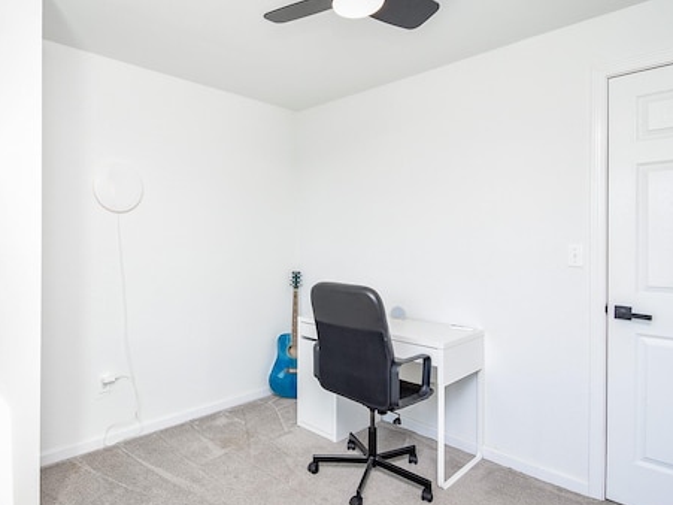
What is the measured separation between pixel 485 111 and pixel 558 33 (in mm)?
491

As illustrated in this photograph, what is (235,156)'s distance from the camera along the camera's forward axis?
130 inches

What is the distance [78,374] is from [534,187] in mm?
2795

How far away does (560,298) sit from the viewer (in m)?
2.48

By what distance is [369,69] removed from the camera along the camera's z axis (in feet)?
9.41

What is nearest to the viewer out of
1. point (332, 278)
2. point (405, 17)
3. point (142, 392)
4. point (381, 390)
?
point (405, 17)

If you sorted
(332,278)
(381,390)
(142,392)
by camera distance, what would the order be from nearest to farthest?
(381,390) < (142,392) < (332,278)

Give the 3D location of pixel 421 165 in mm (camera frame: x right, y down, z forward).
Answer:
(539, -573, 2987)

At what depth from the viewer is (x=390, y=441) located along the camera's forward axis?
2.89 m

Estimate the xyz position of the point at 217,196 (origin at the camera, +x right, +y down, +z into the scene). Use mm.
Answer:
(-891, -415, 3190)

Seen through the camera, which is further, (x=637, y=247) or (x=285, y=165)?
(x=285, y=165)

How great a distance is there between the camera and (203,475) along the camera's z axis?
7.59ft

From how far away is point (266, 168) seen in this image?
140 inches

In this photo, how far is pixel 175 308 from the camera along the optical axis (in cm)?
293

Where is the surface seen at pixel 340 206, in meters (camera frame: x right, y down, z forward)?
(0.02, -0.35, 3.46)

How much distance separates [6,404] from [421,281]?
2.36 meters

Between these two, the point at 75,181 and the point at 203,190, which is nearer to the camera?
the point at 75,181

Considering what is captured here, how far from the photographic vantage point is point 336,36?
238 centimetres

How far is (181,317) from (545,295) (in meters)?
2.23

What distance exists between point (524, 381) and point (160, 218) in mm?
2398

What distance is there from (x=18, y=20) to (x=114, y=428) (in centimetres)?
225

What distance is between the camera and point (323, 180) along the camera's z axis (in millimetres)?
3583

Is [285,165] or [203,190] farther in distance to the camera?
[285,165]
